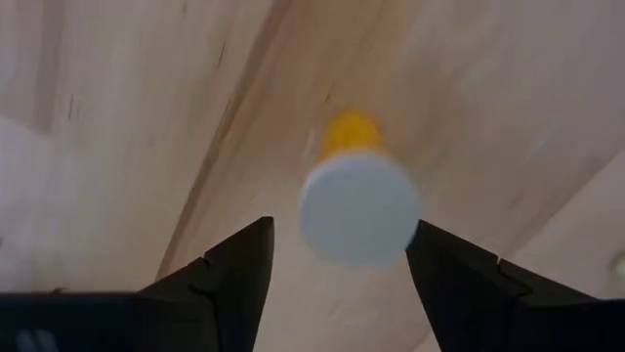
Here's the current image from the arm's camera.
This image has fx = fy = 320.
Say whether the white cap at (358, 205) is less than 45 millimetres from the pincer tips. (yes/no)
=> Yes.
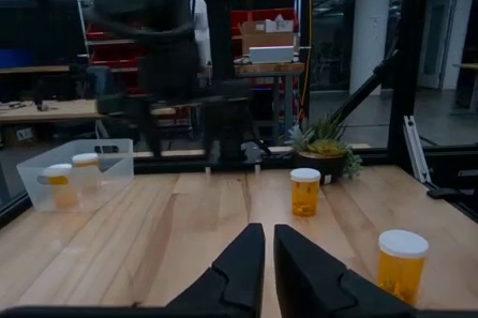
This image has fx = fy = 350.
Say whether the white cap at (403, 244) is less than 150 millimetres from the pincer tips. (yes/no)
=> No.
